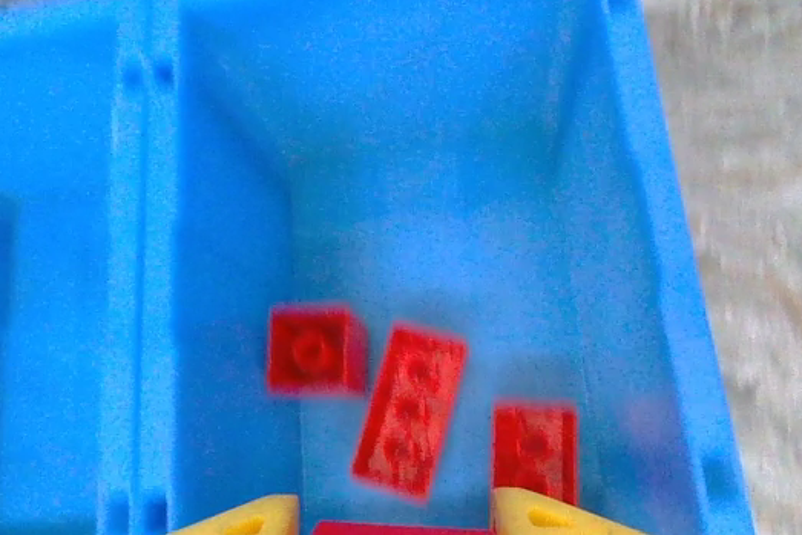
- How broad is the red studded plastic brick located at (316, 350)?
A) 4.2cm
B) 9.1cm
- A
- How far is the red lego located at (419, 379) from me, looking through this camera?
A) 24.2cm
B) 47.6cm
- A
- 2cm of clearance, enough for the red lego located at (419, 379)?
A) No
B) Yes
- A
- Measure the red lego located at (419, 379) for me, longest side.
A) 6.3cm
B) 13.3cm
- A
